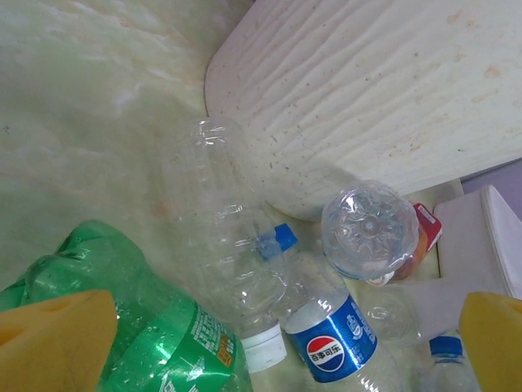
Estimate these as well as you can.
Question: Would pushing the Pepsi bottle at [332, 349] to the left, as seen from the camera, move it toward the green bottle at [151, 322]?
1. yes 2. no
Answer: 1.

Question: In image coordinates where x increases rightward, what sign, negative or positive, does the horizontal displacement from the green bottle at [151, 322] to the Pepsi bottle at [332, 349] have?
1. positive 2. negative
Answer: 1.

